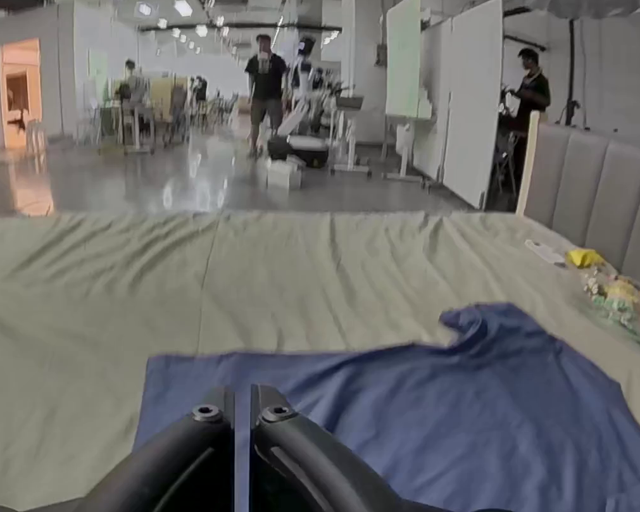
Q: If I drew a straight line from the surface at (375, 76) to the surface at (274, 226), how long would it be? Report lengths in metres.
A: 5.270
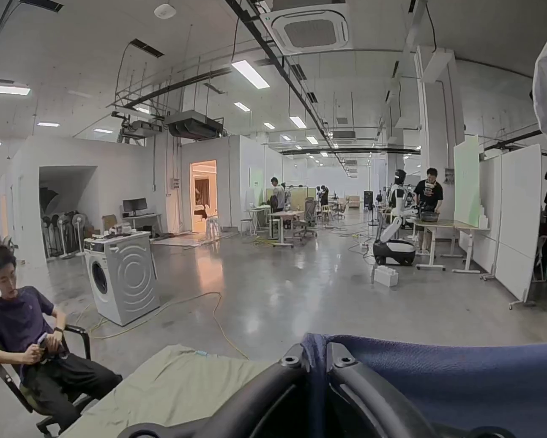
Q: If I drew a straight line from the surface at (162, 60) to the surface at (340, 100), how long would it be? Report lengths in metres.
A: 5.110
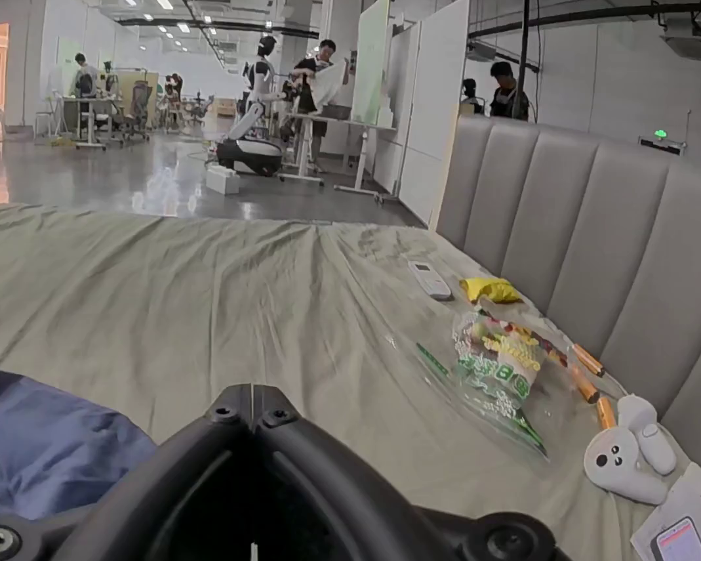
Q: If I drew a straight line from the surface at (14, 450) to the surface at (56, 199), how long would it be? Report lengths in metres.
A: 2.985
